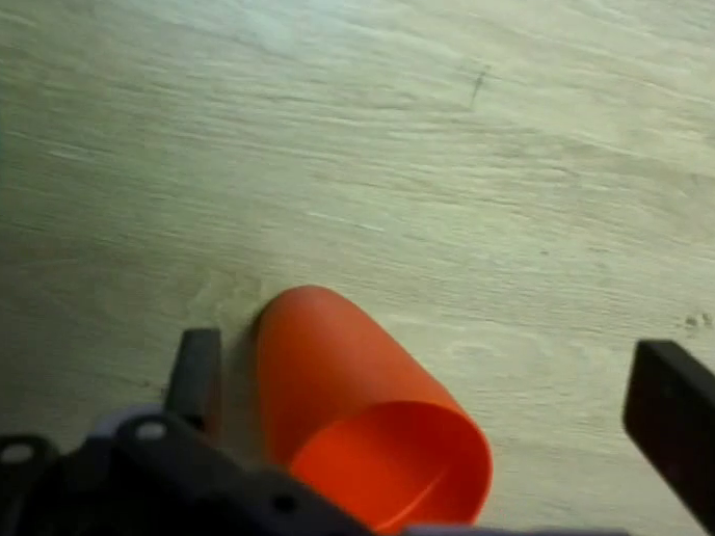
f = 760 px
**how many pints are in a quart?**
there are 2 pints in a quart.

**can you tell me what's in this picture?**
an orange-red cup is lying on a light wood-grain surface between the dark fingers of a gripper.

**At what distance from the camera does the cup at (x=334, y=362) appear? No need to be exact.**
About 30 centimeters.

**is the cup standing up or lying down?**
lying on its side

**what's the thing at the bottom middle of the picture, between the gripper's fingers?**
an orange-red cup

